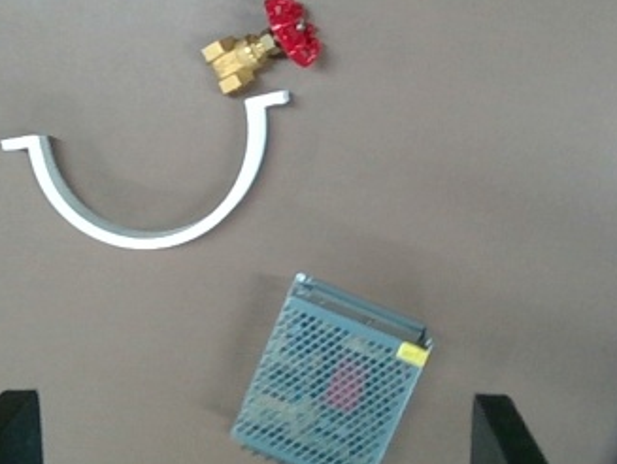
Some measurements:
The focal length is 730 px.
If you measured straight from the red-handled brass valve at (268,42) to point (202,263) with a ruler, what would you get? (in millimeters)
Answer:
164 millimetres
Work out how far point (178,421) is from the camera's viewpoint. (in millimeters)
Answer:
551 millimetres
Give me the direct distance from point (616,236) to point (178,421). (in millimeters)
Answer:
337 millimetres
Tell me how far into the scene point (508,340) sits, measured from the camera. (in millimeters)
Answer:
522 millimetres
